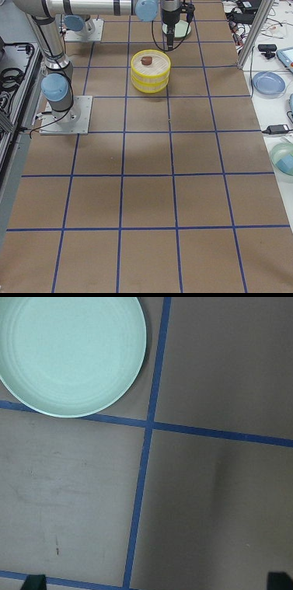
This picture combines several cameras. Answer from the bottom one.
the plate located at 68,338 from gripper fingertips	38.7 cm
